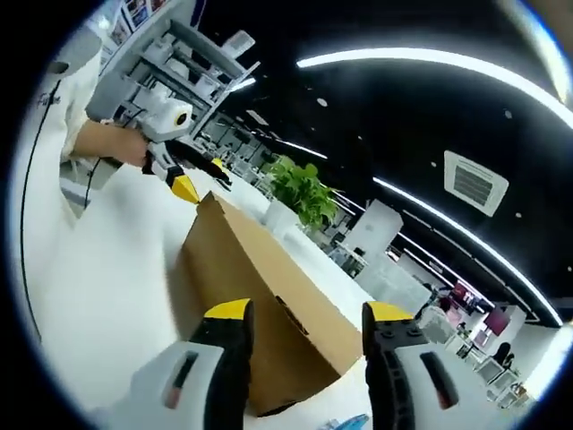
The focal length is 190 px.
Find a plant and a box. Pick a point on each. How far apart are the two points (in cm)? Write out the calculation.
Plant: at (297, 187), depth: about 75.5 cm
Box: at (307, 345), depth: about 10.9 cm
Gap across the image: about 21.1 cm
Depth gap = 75.5 - 10.9 = 64.6 cm
Straight-line distance = sqrt(gap across the image^2 + depth gap^2) = sqrt(21.1^2 + 64.6^2) = 68.0 cm
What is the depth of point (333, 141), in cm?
416.7
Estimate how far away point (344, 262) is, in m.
4.19
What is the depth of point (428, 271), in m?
4.50
